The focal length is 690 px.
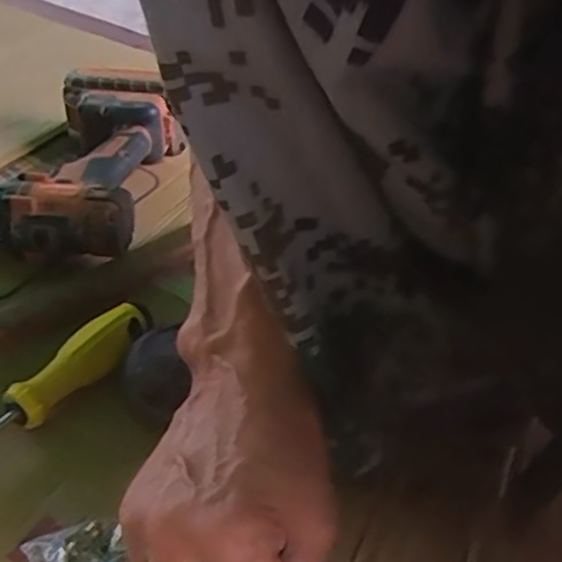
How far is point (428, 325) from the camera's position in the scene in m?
0.319

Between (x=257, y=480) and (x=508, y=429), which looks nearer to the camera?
(x=257, y=480)

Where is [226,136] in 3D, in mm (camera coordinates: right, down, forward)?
(-18, -49, 233)

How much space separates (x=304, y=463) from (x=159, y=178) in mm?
447

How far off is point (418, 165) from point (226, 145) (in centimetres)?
6.3

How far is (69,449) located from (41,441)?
0.017 meters

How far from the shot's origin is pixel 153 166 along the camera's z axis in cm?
65.9

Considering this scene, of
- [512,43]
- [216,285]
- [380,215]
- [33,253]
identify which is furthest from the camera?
[33,253]

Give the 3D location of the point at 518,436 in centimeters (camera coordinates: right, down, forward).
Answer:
(15.1, 9.9, 45.9)

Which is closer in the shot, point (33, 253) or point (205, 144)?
point (205, 144)

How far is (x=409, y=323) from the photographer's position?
1.051 feet

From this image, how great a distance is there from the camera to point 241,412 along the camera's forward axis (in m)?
0.265

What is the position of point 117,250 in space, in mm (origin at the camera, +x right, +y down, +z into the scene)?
(-122, -23, 510)

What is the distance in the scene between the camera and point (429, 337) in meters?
0.328

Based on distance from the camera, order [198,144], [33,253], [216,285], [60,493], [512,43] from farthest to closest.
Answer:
[33,253] > [60,493] > [216,285] > [198,144] > [512,43]

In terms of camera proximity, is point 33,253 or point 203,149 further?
point 33,253

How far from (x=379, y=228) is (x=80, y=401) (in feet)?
0.770

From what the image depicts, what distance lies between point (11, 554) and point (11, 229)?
243 mm

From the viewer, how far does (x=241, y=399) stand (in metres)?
0.271

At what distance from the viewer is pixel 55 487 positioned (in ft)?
1.233

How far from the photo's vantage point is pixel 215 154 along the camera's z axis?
23.4cm

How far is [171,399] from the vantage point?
0.410 meters

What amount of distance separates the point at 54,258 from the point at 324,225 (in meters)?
0.308
